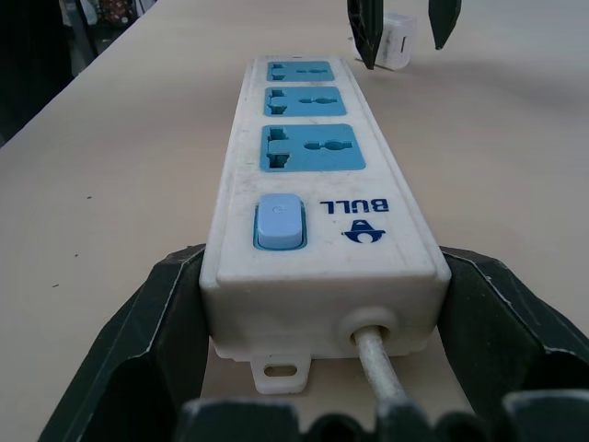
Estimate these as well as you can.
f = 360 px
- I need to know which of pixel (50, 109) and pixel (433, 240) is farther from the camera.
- pixel (50, 109)
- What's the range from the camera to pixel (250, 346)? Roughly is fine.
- around 87 millimeters
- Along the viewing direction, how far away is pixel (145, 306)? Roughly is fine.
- around 66 millimeters
